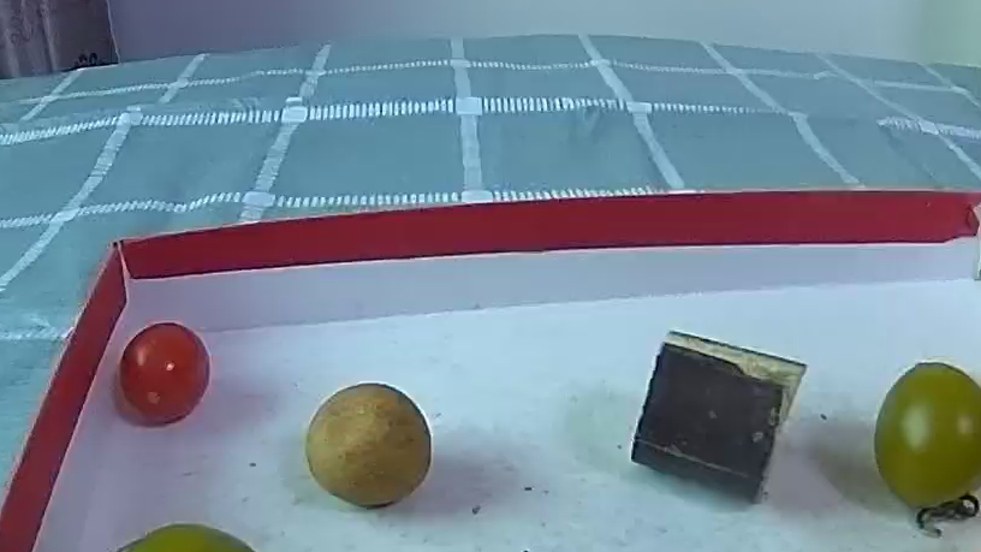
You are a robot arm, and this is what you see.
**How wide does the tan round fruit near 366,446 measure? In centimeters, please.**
2.9 centimeters

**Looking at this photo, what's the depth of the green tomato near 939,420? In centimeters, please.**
19.0 centimeters

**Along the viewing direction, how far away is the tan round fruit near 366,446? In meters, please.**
0.205 meters

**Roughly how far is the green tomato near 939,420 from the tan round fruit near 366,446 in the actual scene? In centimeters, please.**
14.3 centimeters

